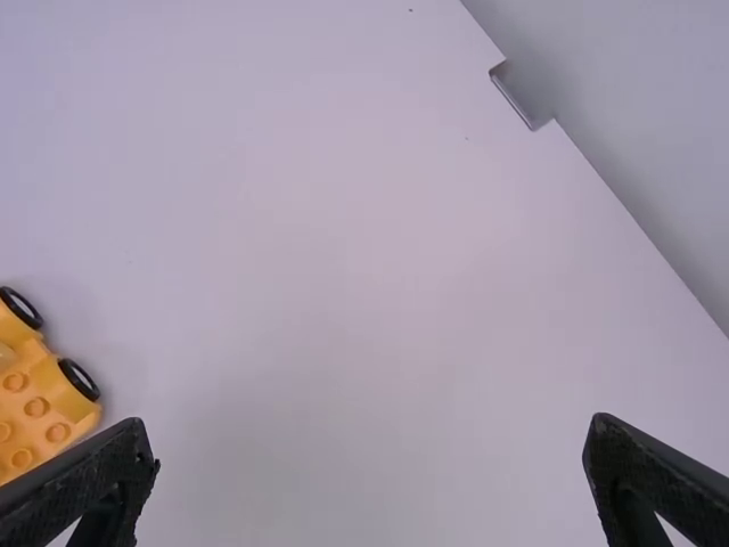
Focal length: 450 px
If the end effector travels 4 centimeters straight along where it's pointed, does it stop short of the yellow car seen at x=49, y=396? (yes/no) yes
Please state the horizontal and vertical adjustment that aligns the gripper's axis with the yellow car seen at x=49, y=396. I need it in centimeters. Move 15.3 centimeters to the left and 7.0 centimeters down.
